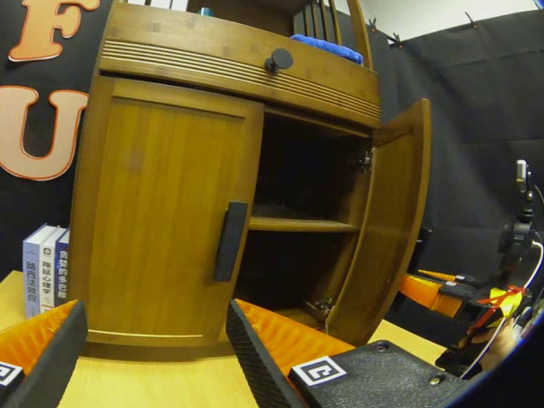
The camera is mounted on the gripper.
the bare inner shelf at pixel (299, 225) observed depth: 0.551 m
3D distance between the shoe cabinet at pixel (170, 196) and the bare inner shelf at pixel (299, 225): 0.259 m
farther item, point (118, 107) vs point (140, 226): point (140, 226)
distance camera to the shoe cabinet at pixel (170, 196): 0.400 m
measured distance point (191, 244) to point (118, 107): 0.261 m
est. distance point (4, 355) to point (198, 273): 0.397 m
